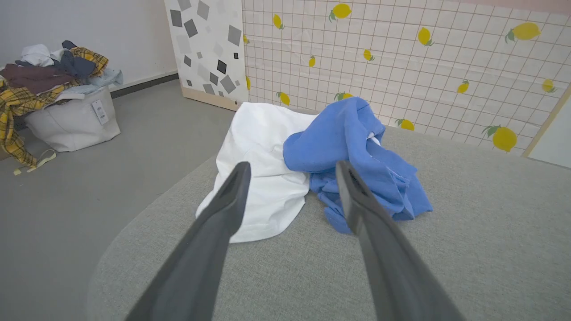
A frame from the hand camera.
- Say the depth of the garment at (312, 165).
- approx. 27.4cm
- Depth to the point at (354, 263), please.
- approx. 21.9cm
- Which one is more in the foreground, the point at (464, 114) or the point at (518, 221)?
- the point at (518, 221)
- need distance the garment at (312, 165) to the point at (292, 43)
- approx. 88.4cm
